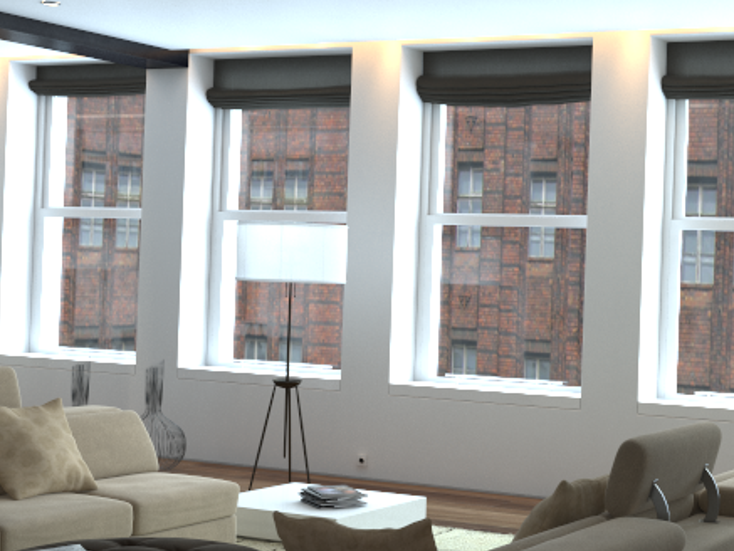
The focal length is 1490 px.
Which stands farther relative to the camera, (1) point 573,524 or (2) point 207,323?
(2) point 207,323

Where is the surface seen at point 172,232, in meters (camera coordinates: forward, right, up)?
(11.32, -1.43, 0.32)

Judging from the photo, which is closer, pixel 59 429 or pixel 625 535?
pixel 625 535

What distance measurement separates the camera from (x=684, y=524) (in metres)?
5.26

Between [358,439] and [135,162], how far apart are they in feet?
10.2

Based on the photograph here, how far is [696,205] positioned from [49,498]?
181 inches

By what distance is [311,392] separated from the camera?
34.9 ft

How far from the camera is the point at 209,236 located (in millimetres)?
11522

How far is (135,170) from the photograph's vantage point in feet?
39.4

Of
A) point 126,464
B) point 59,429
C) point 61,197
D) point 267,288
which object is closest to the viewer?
point 59,429

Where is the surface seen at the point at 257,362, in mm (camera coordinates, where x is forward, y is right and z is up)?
(11235, -796, -639)

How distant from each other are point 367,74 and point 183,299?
2.26 metres

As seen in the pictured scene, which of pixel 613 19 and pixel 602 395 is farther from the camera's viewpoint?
pixel 602 395

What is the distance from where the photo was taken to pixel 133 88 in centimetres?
1185

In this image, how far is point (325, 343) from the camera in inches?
432

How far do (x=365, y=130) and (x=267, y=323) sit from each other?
1755mm

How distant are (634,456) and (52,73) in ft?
28.1

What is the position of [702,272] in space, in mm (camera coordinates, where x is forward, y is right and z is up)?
(9405, 2153, 15)

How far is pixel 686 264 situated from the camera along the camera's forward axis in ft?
31.1

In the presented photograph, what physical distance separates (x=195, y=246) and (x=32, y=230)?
180cm

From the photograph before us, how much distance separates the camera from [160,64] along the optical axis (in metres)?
11.2

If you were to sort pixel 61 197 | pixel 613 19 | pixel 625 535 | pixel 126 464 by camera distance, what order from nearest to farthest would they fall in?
pixel 625 535 → pixel 126 464 → pixel 613 19 → pixel 61 197

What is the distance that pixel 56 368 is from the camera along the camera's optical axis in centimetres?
1192
